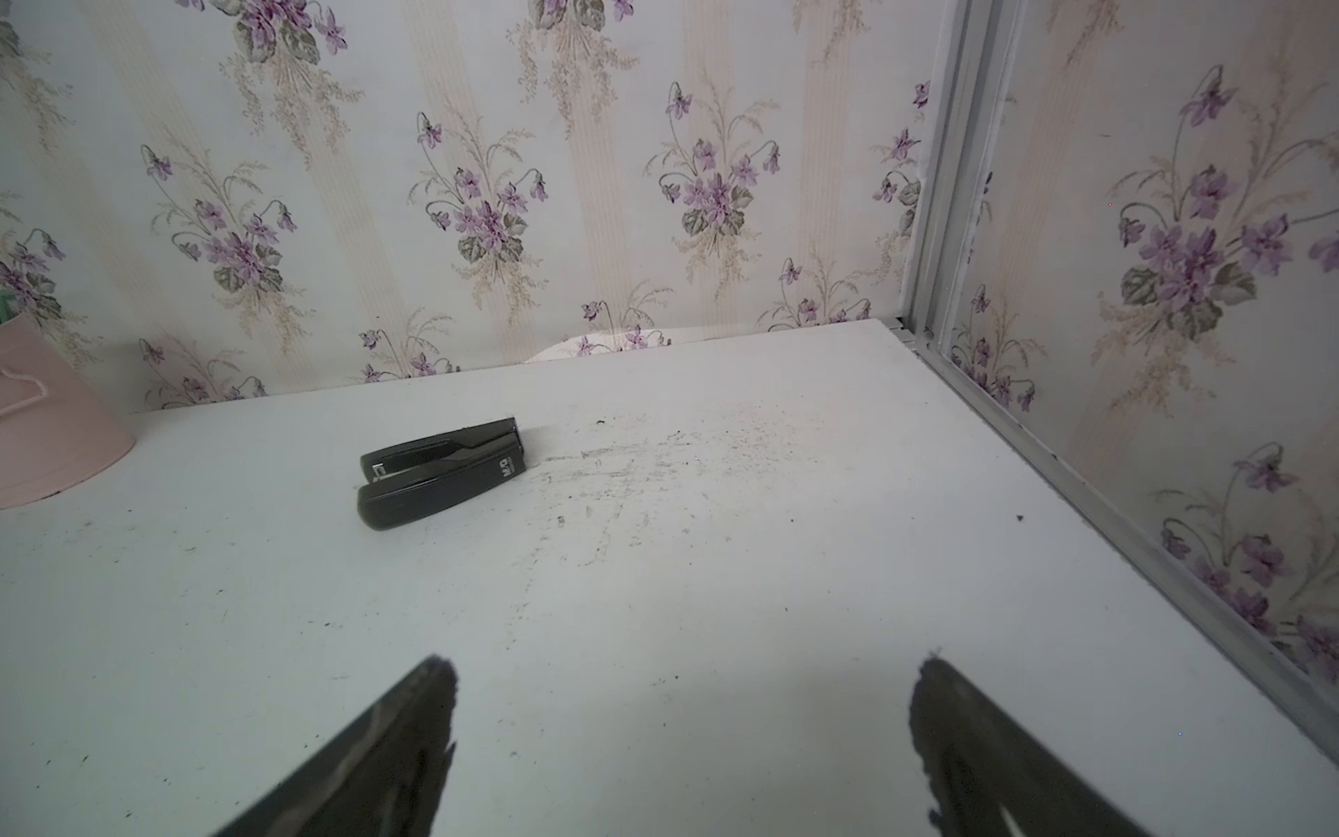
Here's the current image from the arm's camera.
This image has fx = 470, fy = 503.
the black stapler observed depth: 306 millimeters
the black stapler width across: 50 millimeters
